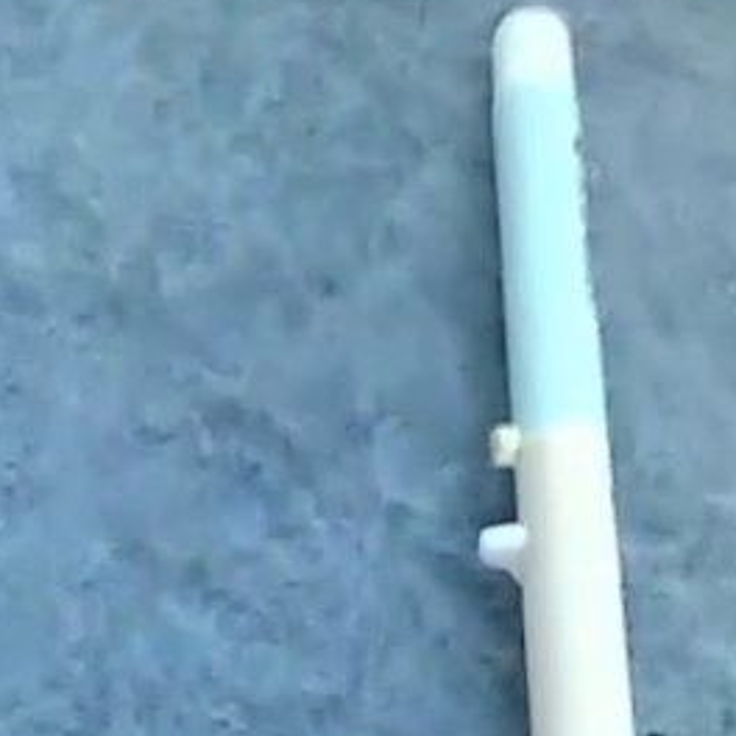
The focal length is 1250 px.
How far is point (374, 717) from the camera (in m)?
0.16
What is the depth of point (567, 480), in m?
0.15
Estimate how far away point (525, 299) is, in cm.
16.6
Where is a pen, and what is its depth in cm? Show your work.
Location: (553, 427)
Edge pixels: (510, 574), (621, 564)
Size in pixels = sqrt((621 - 510)^2 + (574 - 564)^2) = 111 px
Actual size: about 1.4 cm
Distance from the camera = focal length * actual size / size in pixels = 1250 * 1.4 / 111 = 15.8 cm
